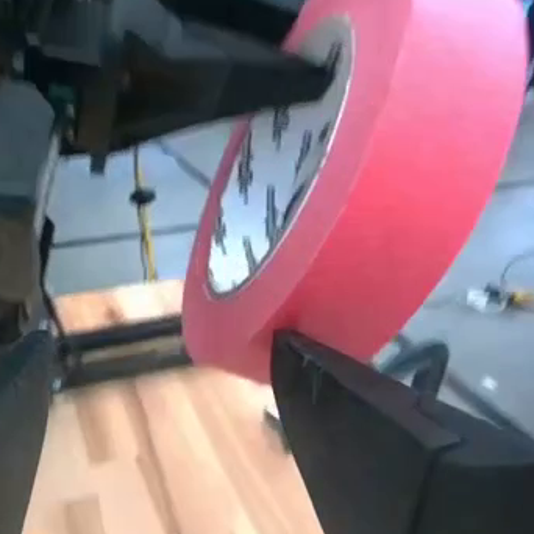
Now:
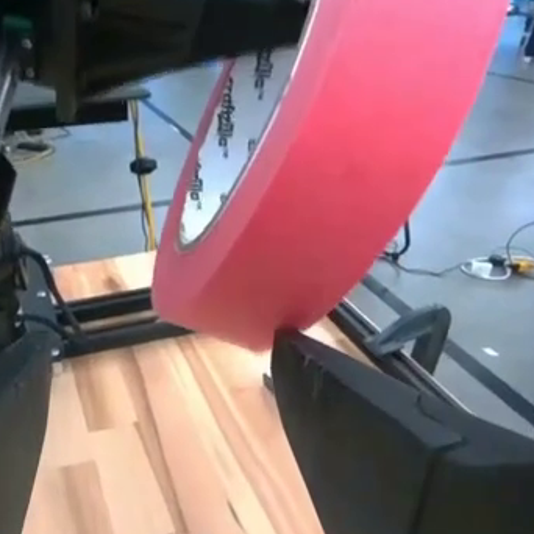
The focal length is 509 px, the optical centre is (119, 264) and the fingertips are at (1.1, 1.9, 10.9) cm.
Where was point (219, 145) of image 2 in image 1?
[239, 193]
